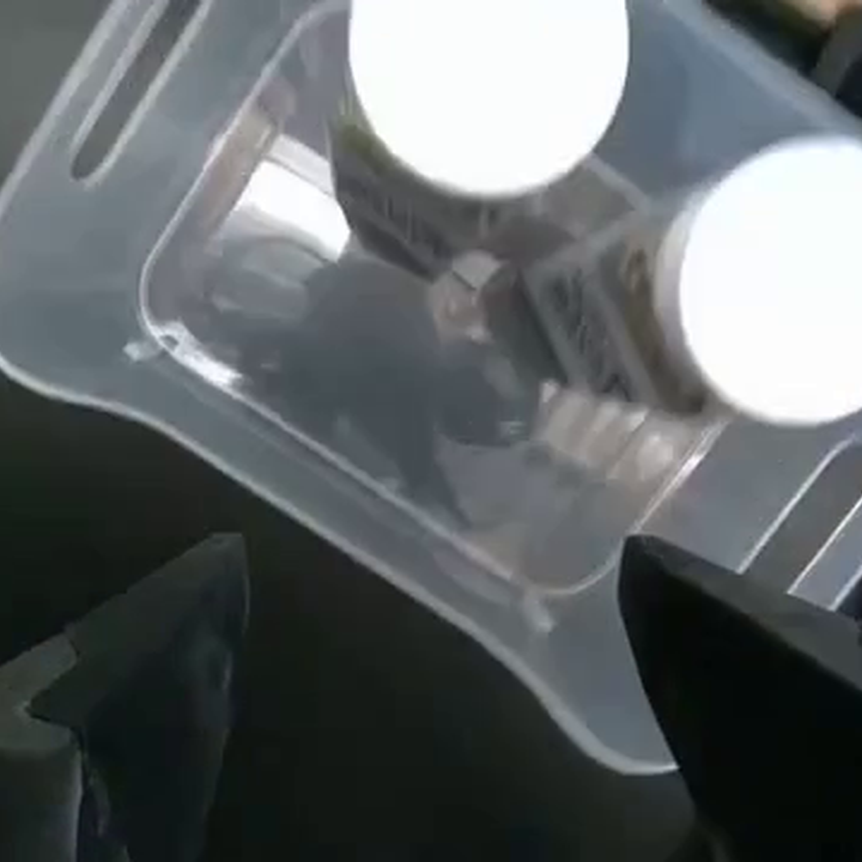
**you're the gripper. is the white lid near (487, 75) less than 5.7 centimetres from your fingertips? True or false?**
False

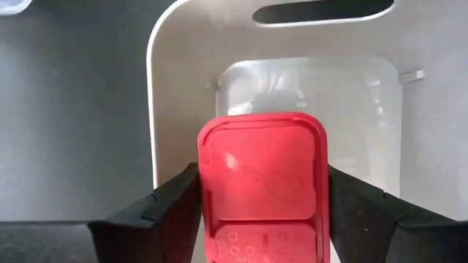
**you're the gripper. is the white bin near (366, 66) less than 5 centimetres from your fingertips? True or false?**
False

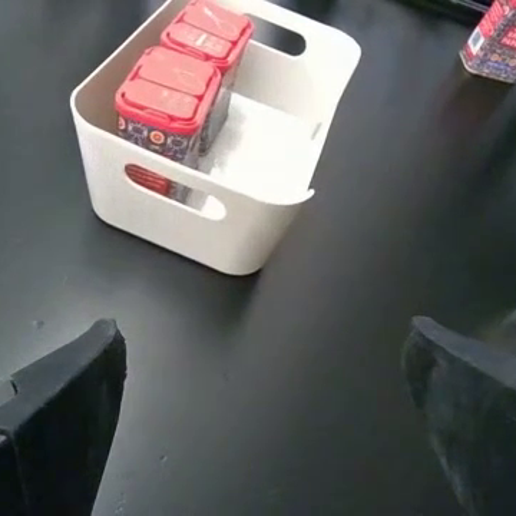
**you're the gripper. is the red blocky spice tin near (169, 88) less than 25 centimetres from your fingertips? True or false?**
True

